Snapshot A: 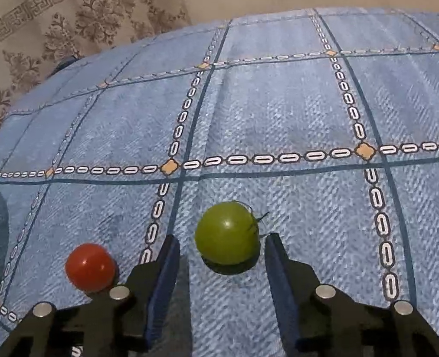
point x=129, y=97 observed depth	0.247m
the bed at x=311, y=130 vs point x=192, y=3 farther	point x=192, y=3
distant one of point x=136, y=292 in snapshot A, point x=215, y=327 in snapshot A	point x=215, y=327 in snapshot A
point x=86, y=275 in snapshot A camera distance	0.121m
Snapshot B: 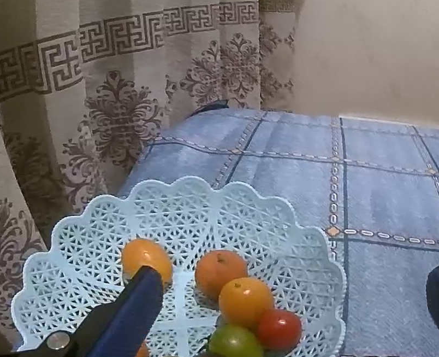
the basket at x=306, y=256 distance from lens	0.224m
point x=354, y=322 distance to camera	0.212m
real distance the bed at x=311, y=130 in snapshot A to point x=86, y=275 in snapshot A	0.160m
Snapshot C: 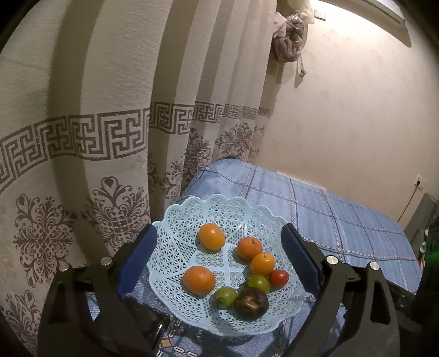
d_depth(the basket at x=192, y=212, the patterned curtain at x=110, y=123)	0.124m
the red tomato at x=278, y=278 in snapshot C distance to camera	0.182m
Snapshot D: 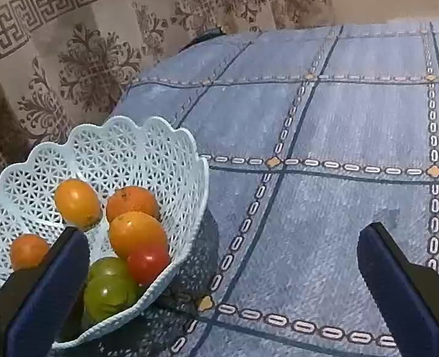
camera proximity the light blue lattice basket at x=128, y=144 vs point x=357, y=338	point x=357, y=338
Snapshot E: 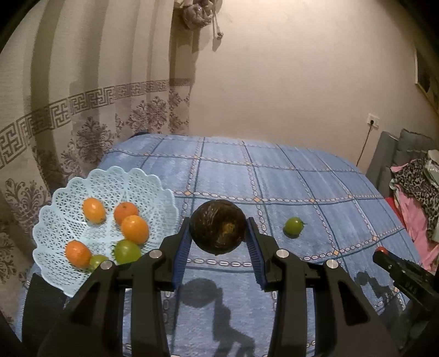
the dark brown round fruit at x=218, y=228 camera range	0.100m
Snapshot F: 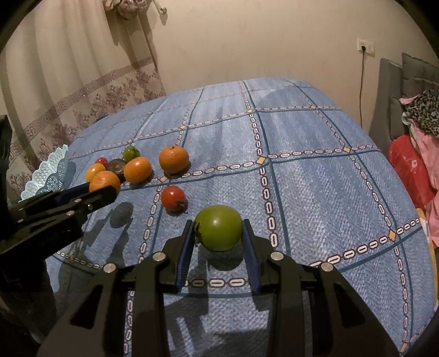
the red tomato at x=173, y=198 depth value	0.165m
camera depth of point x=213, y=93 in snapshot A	0.216m
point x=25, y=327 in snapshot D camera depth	0.072m
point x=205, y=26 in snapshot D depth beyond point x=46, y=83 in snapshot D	0.252m
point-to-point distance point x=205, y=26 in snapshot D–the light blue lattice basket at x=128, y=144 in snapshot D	0.399m
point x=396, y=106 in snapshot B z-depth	1.023m
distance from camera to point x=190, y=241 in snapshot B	0.281m
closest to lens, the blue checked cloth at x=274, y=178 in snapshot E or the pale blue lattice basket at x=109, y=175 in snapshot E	the pale blue lattice basket
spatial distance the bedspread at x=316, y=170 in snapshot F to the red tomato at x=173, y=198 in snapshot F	0.156m
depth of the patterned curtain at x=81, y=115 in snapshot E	0.302m
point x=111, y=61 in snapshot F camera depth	0.544m
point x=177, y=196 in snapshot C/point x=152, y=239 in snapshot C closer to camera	point x=152, y=239 in snapshot C
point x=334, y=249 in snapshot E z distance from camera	0.217m
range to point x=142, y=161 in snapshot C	0.189m
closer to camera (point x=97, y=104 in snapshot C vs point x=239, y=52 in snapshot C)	point x=97, y=104 in snapshot C
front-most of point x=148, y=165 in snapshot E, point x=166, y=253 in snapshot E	point x=166, y=253 in snapshot E
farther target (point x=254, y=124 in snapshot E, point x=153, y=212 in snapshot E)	point x=254, y=124 in snapshot E
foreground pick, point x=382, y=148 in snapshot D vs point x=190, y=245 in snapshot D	point x=190, y=245 in snapshot D
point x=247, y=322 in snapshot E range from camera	0.135m
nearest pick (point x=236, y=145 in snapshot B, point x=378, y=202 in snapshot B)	point x=378, y=202 in snapshot B
